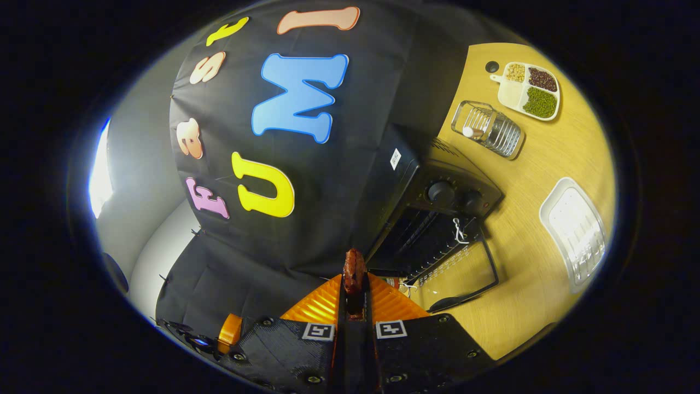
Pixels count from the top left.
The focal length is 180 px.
Question: If you stretched a string from the food located at column 354, row 271 straight to point column 310, row 146, how long would it be?
Answer: Approx. 52.2 cm.

Question: depth from camera for the food located at column 354, row 271
Answer: Approx. 10.9 cm.

Question: Along the viewing direction, how far away is point column 271, row 228?
Answer: Approx. 76.8 cm.

Question: Based on this photo, what's the distance between point column 210, row 267 and point column 301, row 294?
Answer: Approx. 72.0 cm.

Question: Estimate the depth separation of point column 310, row 146 relative to point column 464, row 250.
Answer: Approx. 24.0 cm.

Question: How far is point column 210, row 267 beyond point column 219, row 208 as seen from the camera?
Answer: Approx. 11.2 cm.

Question: Distance from point column 219, row 208 to point column 464, row 250?
Answer: Approx. 103.7 cm.

